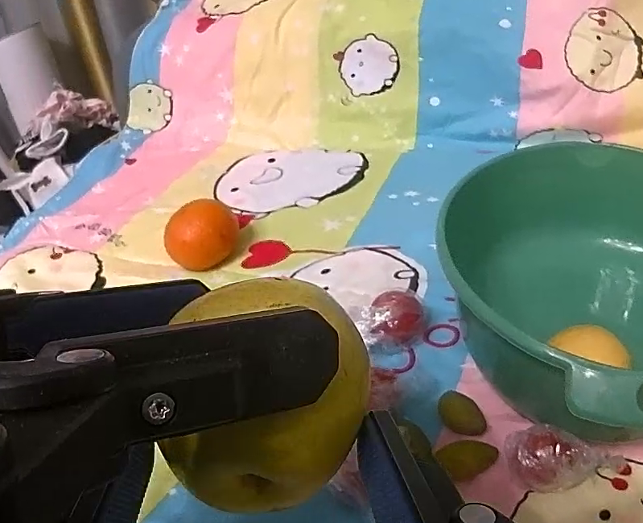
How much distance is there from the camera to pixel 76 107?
809mm

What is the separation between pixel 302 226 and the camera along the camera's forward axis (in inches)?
17.41

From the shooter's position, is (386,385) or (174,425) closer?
(174,425)

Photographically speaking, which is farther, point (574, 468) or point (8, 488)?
point (574, 468)

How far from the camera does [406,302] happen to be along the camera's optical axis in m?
0.295

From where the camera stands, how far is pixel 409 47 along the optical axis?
21.05 inches

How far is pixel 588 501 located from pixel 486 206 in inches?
7.55

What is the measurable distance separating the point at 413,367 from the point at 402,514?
21.1 centimetres

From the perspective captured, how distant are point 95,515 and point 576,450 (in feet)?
0.673

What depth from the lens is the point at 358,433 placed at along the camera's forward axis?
0.358ft

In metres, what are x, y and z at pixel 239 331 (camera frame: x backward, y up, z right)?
(-0.083, -0.012, -0.014)

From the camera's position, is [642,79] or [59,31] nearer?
[642,79]

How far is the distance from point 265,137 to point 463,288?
1.512 feet

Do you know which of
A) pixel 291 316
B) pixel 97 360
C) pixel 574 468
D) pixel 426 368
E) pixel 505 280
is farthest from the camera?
pixel 505 280

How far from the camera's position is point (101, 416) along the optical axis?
0.192 feet

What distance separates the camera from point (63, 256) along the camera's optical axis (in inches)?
18.26

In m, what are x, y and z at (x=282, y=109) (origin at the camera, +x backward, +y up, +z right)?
(-0.622, 0.196, -0.048)

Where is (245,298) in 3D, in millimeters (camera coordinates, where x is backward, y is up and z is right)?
(-111, -8, -17)

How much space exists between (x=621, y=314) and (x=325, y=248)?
23.5cm

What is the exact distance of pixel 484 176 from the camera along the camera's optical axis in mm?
308

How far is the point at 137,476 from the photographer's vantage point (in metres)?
0.092

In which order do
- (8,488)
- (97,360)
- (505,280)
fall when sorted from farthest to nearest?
(505,280), (97,360), (8,488)

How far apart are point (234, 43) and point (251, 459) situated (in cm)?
63.0
